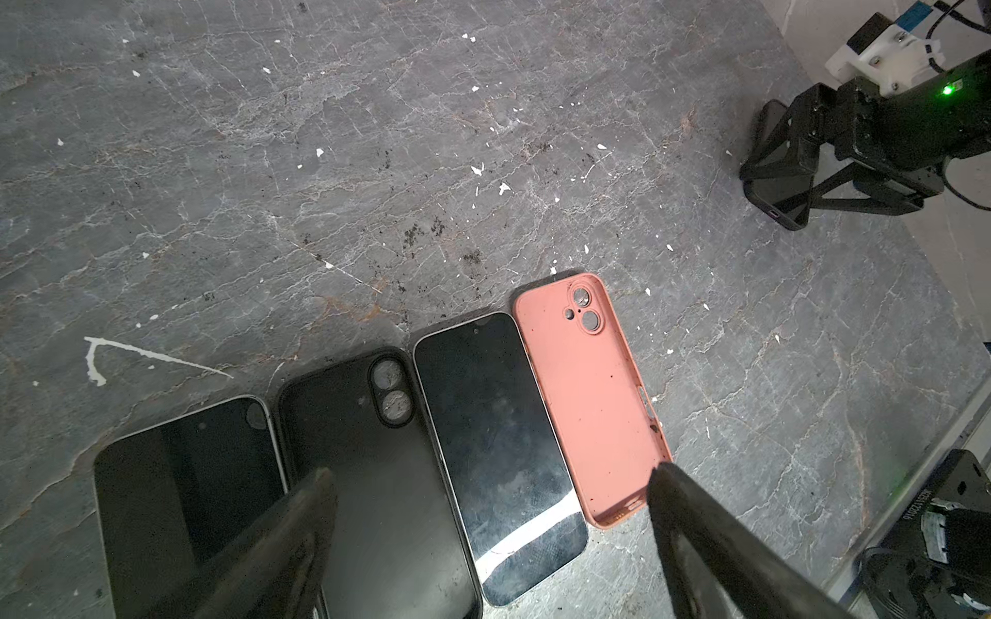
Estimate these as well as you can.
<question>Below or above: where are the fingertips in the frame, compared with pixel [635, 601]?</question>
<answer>above</answer>
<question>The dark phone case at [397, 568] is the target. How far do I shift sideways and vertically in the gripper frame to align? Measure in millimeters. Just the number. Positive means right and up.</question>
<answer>[-52, -118]</answer>
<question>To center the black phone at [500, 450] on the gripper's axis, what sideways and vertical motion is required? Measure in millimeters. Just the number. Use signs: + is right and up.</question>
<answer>[+4, -91]</answer>
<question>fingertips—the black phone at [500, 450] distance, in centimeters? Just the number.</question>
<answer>12.9</answer>
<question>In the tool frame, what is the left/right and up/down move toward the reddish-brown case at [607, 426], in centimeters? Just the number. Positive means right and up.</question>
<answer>[+7.9, -9.8]</answer>
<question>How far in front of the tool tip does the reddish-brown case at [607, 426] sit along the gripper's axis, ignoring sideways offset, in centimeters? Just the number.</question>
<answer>11.6</answer>
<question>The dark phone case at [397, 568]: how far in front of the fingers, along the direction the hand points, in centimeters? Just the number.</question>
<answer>4.2</answer>
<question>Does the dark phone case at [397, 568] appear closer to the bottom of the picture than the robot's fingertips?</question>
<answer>yes</answer>
